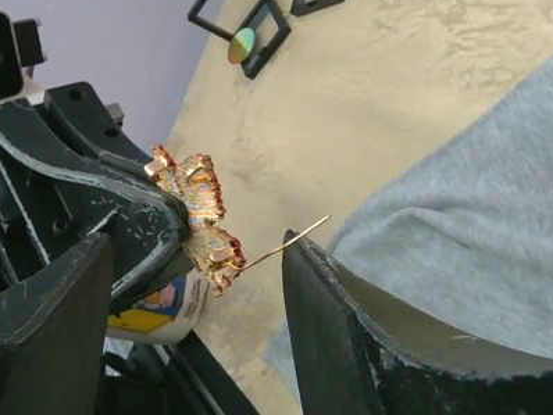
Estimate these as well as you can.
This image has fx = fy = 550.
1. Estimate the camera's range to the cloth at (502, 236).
about 0.298 m
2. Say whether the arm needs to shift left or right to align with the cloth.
right
